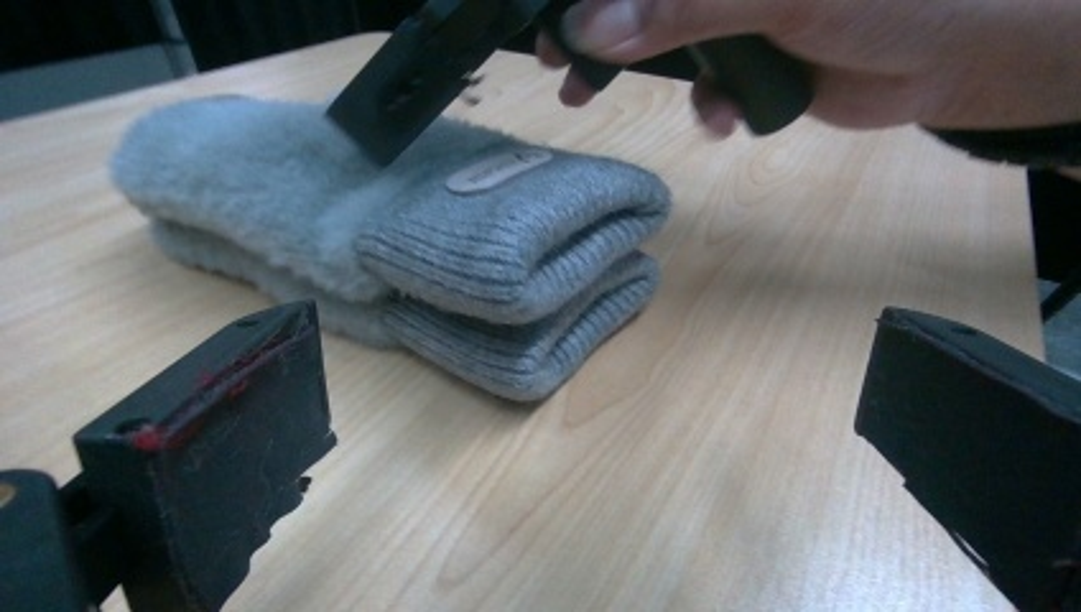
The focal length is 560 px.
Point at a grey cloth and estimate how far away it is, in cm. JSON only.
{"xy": [462, 256], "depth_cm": 15.7}
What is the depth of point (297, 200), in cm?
19.5
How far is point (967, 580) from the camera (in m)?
0.133
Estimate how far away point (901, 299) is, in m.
0.223
